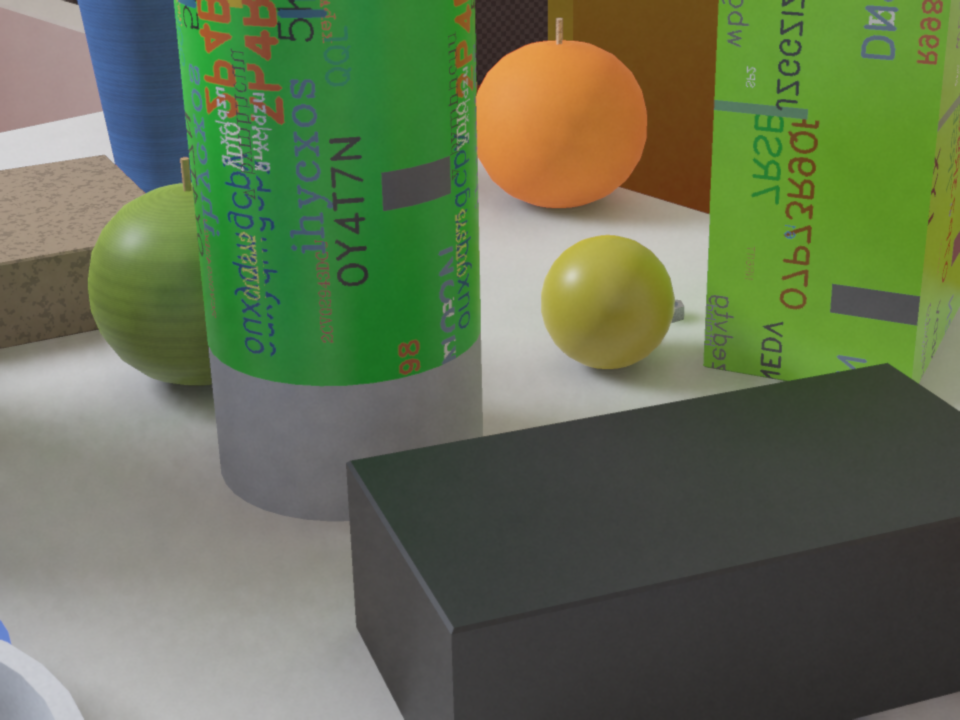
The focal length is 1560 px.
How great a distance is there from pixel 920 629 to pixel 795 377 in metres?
0.167

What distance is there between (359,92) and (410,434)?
0.094m

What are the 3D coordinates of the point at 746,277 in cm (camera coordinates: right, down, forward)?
(8.3, -2.6, 48.4)

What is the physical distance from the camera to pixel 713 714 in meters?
0.320

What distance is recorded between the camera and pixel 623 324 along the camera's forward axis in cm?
47.9

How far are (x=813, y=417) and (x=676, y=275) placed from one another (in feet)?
0.710

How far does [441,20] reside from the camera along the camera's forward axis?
377 mm

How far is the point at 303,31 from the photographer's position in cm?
36.3

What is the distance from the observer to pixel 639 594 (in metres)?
0.301

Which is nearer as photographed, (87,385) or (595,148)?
(87,385)

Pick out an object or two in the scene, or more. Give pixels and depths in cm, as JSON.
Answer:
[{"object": "ball", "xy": [607, 301], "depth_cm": 47.7}]

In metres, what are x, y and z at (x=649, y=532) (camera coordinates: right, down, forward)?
(0.035, 0.035, 0.320)

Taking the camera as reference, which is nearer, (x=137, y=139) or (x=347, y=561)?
(x=347, y=561)

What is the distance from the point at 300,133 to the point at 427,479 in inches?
3.62

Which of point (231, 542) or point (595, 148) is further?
point (595, 148)

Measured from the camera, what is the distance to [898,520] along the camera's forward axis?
1.057ft

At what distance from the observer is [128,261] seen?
465 millimetres

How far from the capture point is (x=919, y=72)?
0.437 m
